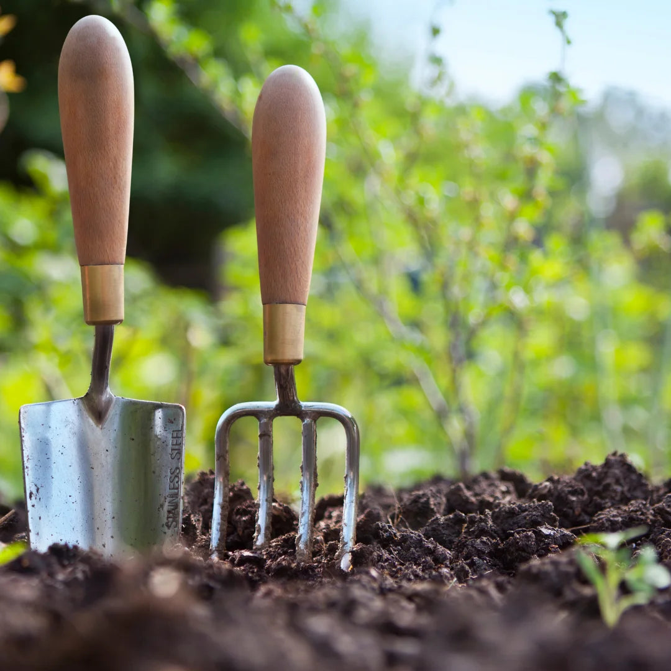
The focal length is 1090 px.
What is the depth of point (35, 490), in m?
0.509
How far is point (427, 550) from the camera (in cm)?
47.2
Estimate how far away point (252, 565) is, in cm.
47.3
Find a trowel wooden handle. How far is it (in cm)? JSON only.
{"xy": [99, 158], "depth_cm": 51.2}
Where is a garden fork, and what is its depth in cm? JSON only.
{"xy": [286, 302], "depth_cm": 50.1}
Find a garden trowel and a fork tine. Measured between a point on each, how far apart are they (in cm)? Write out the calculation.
Garden trowel: pixel (99, 430), depth ≈ 53.0 cm
Fork tine: pixel (307, 491), depth ≈ 50.7 cm
Offset across the image ≈ 10.4 cm
Depth offset = 53.0 - 50.7 = 2.3 cm
Straight-line distance = √(offset across the image² + depth offset²) = √(10.4² + 2.3²) = 10.7 cm
